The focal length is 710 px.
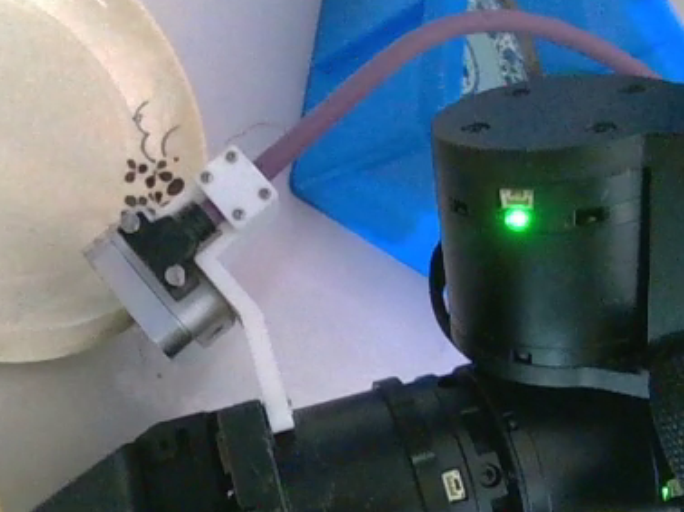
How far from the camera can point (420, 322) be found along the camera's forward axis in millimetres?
381

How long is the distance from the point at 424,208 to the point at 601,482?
161 mm

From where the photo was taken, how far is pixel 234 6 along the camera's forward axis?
327 millimetres

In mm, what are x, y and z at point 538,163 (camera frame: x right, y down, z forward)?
(38, -18, 143)

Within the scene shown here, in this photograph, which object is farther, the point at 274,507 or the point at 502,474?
the point at 502,474

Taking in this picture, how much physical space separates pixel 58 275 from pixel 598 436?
171 mm

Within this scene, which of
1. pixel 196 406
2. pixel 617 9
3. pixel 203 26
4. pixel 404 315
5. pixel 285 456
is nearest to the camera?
pixel 285 456

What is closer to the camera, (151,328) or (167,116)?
(151,328)

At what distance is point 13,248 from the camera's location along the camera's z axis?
0.730 feet

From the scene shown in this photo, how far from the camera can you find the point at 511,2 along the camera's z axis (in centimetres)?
44.6

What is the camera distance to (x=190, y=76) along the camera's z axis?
0.299m

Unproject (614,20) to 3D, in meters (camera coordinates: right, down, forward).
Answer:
(0.182, -0.158, 0.494)

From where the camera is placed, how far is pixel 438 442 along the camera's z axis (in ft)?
0.595

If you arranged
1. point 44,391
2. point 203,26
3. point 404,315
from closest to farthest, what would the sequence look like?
point 44,391 → point 203,26 → point 404,315

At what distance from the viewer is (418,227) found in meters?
0.335

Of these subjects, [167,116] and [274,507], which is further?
[167,116]

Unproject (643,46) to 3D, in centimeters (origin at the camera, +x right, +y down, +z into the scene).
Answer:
(21.0, -14.6, 51.3)

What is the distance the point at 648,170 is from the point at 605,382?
49 millimetres

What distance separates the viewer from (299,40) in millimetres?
356

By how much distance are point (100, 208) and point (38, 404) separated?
0.234 feet

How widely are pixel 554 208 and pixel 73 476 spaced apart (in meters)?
0.173

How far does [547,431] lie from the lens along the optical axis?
0.181m

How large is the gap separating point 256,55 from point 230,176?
0.520 feet
